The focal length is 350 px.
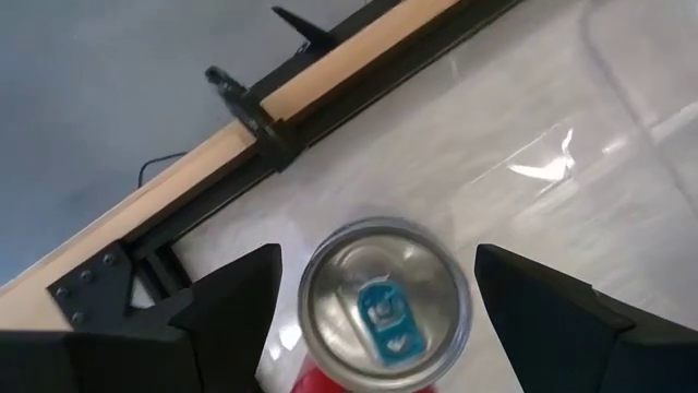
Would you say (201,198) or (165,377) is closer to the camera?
(165,377)

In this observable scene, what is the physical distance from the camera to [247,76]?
0.822 ft

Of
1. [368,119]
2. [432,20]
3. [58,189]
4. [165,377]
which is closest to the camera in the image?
[165,377]

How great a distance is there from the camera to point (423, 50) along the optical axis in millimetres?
226

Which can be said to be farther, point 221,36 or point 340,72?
point 221,36

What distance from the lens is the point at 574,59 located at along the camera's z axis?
0.229 metres

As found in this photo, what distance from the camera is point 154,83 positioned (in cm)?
26.2

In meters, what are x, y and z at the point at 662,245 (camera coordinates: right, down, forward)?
(0.202, 0.030, 0.227)

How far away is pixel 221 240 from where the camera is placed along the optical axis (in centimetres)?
25.5

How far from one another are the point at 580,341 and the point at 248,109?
0.670 ft

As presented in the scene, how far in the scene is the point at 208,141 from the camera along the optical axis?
24.0 centimetres

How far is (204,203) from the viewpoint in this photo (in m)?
0.248

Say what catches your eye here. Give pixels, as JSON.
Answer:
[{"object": "silver-topped can", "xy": [384, 306]}]

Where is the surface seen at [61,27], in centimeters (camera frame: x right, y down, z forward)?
(-22.7, -13.4, 27.4)

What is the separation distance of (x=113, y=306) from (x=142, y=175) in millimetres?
96

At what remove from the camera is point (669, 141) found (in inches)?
8.85

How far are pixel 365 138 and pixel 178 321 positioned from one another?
0.648 feet

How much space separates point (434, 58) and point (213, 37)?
16.0 cm
